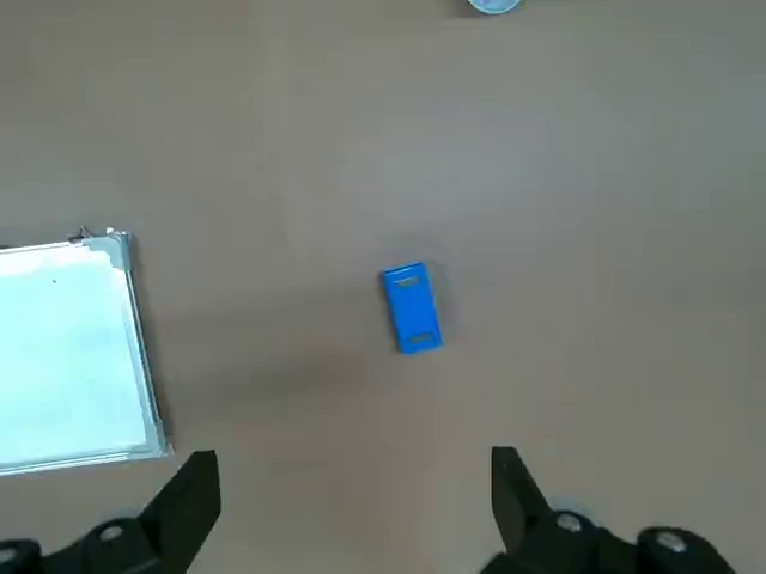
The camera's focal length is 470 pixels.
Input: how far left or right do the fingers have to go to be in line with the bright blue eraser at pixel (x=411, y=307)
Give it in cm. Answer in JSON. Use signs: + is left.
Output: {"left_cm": -4.0}
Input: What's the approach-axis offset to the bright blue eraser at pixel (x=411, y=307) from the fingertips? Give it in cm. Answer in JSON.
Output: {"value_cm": 41.9}
